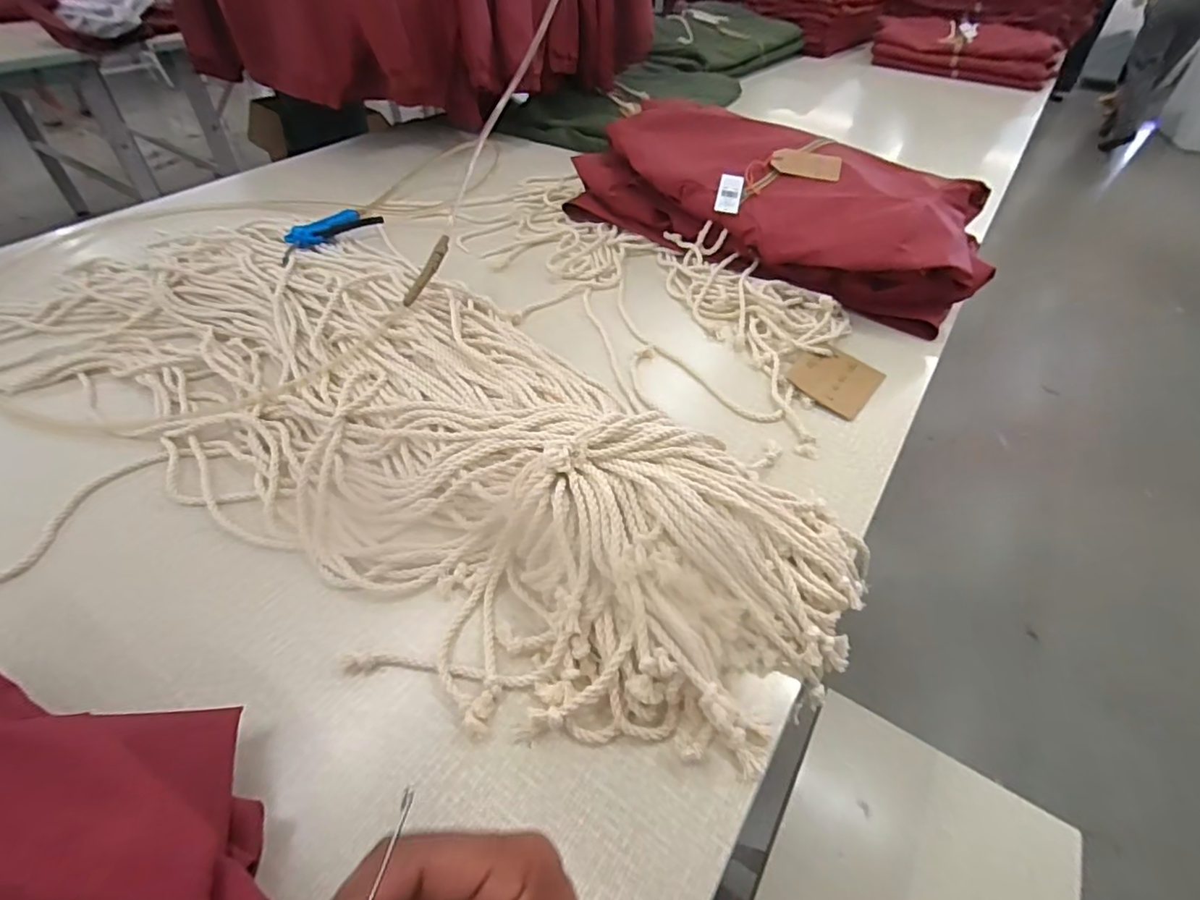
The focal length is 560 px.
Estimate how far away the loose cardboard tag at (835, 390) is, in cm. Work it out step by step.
Edges: (795, 356), (870, 400)
Real span: about 10.3 cm
Span in the image = sqrt((870 - 795)^2 + (400 - 356)^2) = 87 px
Depth = focal length * real span / span in the image = 560 * 10.3 / 87 = 66.3 cm
